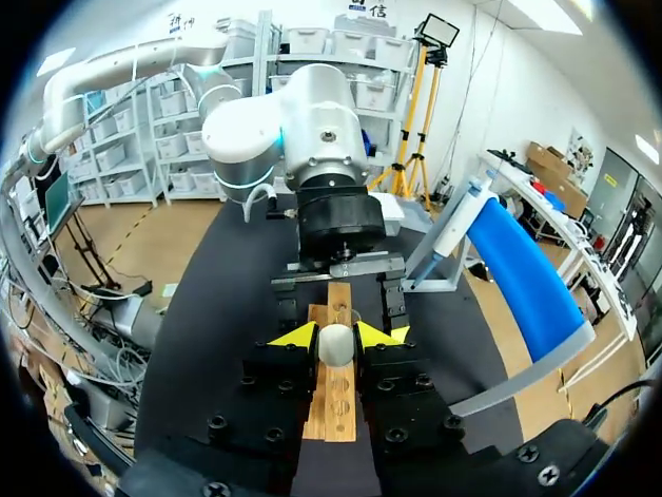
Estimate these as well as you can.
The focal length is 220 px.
**Question:** Looking at this photo, what's the depth of the spot at 172,292 (m)? Round it.
**Answer:** about 1.2 m

**Question:** Depth estimate for the spot at 202,284, please. Give it in m. Round it.
**Answer:** about 0.4 m

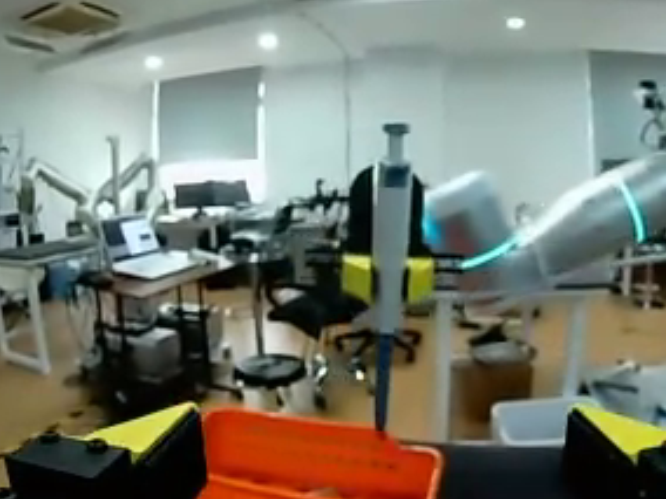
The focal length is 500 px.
**Question:** Looking at this photo, what's the depth of the orange bin at 317,483 (m)? Round it.
**Answer:** about 0.6 m

**Question:** Depth estimate for the spot at 179,155, please. Give it in m. Round it.
**Answer:** about 6.1 m

